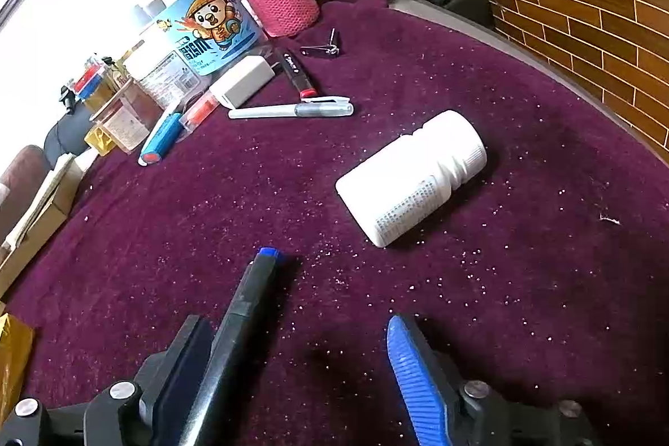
Teleop here, how wide is the white bottle so I can set the jaws? Tell me briefly.
Around 3.1 cm, I'd say.

What's the camera depth reading for the white bottle? Tell me briefly.
Roughly 12.0 cm.

